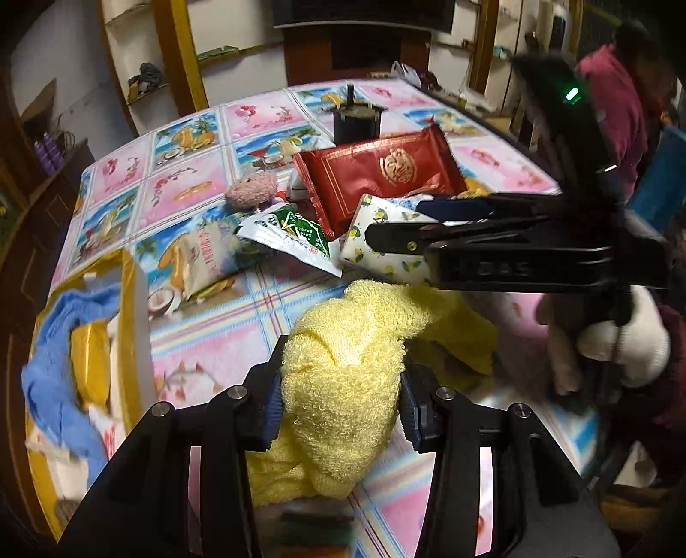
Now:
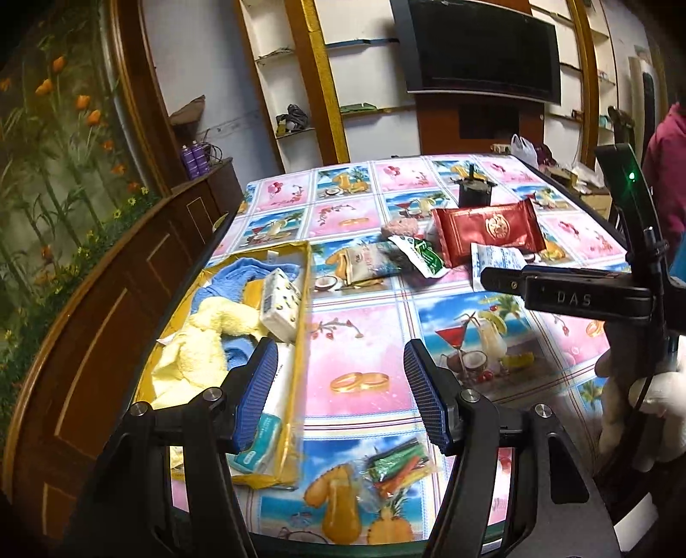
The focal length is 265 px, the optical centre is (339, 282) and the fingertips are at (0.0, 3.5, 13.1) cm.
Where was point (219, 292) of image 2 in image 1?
[37, 371]
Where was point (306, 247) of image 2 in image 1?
[122, 255]
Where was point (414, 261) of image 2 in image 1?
[271, 241]
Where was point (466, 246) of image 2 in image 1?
[353, 203]
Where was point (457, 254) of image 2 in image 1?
[341, 217]
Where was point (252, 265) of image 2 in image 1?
[75, 300]
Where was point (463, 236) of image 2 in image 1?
[346, 188]
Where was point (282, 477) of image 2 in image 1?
out of view
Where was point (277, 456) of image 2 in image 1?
out of view
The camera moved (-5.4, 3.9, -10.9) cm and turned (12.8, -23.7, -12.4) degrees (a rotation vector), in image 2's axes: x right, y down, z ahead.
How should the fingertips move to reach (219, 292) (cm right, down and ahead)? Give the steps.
Same point in image 1: (37, 371)
Lens distortion: large, but it mostly cancels out here
With the camera's turn undone = (37, 371) rotated by (-12.8, 23.7, 12.4) degrees = (191, 361)
Disparity in y = 361 - 292 = 69 px
Pixels from centre = 361 - 282 = 79 px
Depth = (focal length * move down - pixels from centre * move ahead) / disparity = (265 * 3.9 - 79 * (-10.9)) / 69 = (1033.5 - (-861.1)) / 69 = 1894.6 / 69 = 27.5 cm
Right of the camera ~ -13.4 cm
Down from the camera ~ 1.2 cm
From the fingertips = (right, down, depth) - fingertips = (-13.4, 1.2, 27.5) - (0.0, 3.5, 13.1) = (-13.4, -2.3, 14.4) cm
Between the fingers? no
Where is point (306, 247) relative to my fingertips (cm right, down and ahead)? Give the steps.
Same point in image 1: (122, 255)
Lens distortion: too large to triangulate
Estimated depth ~ 34.5 cm
Right of the camera = (x - centre x) * depth / focal length = (306 - 339) * 34.5 / 265 = -4.3 cm
Down from the camera = (y - centre y) * depth / focal length = (247 - 282) * 34.5 / 265 = -4.6 cm
From the fingertips = (right, down, depth) - fingertips = (-4.3, -4.6, 34.5) - (0.0, 3.5, 13.1) = (-4.3, -8.1, 21.4) cm
Between the fingers? no
